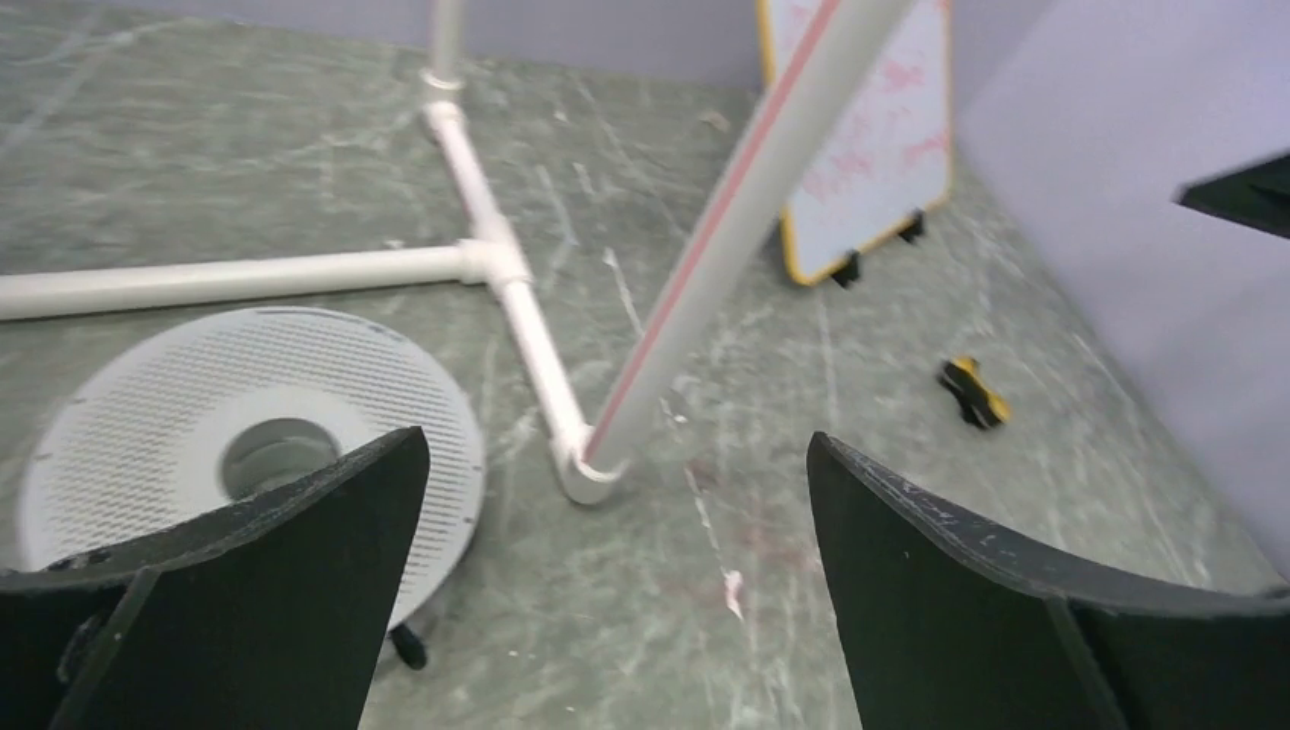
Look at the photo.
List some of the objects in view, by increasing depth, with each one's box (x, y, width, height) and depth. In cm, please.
- white PVC pipe frame: [0, 0, 914, 505], 20.8 cm
- white round perforated disc: [18, 307, 466, 320], 32.9 cm
- black and yellow clamp: [937, 356, 73, 74], 60.3 cm
- whiteboard with yellow frame: [758, 0, 194, 284], 68.4 cm

